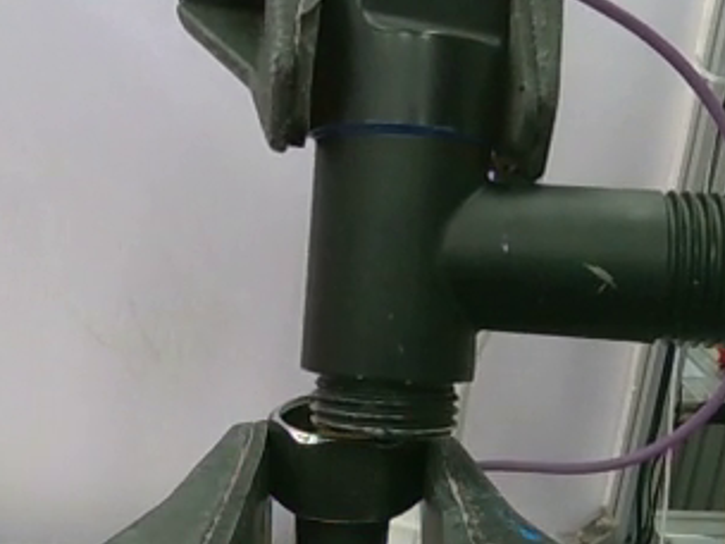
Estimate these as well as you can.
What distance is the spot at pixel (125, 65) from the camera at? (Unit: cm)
74.3 cm

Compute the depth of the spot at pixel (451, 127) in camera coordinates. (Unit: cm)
12.1 cm

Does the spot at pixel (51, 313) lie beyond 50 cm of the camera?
yes

